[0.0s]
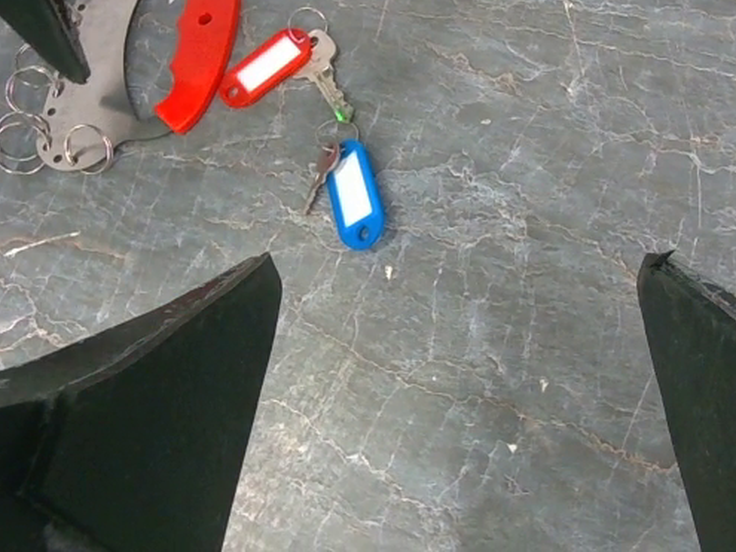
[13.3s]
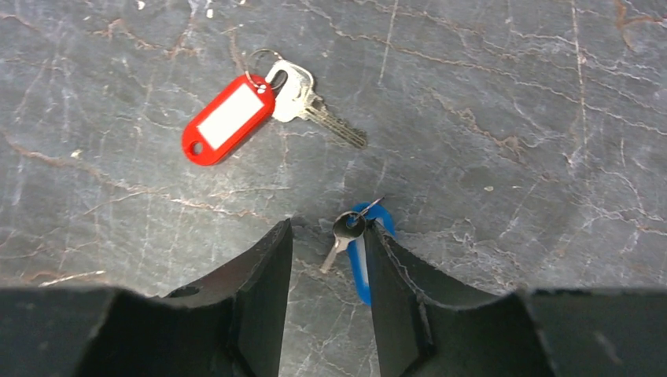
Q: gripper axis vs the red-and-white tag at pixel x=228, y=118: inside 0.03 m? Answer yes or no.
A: No.
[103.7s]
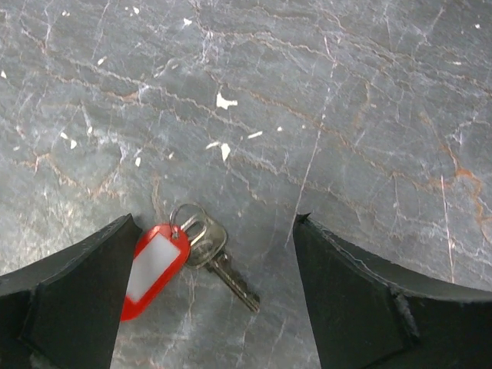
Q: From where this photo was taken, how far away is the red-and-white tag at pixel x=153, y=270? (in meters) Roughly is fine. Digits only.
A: 0.15
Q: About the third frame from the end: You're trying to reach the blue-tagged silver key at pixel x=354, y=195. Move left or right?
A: left
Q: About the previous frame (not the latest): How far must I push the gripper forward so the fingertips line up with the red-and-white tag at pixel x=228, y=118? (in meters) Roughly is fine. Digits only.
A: 0.04
